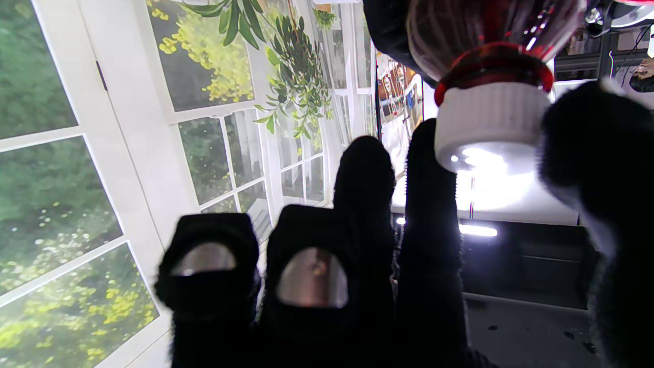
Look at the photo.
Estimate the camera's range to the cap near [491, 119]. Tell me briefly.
It's about 77 millimeters away.
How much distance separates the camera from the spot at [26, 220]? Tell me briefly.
Approximately 330 millimeters.
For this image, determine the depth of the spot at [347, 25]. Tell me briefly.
The camera is 1080 millimeters from the spot at [347, 25].
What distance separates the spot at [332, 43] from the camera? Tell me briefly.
Roughly 994 millimeters.
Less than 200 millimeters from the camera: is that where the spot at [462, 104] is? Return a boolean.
True
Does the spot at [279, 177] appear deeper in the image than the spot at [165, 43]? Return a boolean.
True
